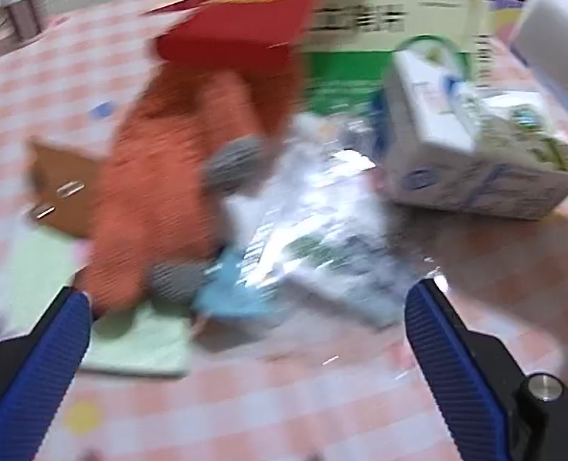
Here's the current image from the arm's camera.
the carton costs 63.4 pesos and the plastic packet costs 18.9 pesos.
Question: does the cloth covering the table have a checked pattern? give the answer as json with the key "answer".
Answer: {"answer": "yes"}

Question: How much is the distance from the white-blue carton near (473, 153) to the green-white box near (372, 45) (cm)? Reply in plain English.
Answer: approx 9.0 cm

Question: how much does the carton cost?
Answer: the carton costs 63.4 pesos.

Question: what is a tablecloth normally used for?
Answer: it's used to cover and protect a table.

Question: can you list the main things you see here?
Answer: there's a fuzzy orange item with grey ends, a red box, a clear shiny plastic packet, a white and blue carton, something pale green, something brown and a checked tablecloth.

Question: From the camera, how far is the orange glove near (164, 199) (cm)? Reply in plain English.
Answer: The depth is 18.8 cm.

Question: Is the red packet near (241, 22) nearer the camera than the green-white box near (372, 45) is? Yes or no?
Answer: Yes.

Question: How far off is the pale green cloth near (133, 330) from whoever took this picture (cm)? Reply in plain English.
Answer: Somewhere near 19.5 cm.

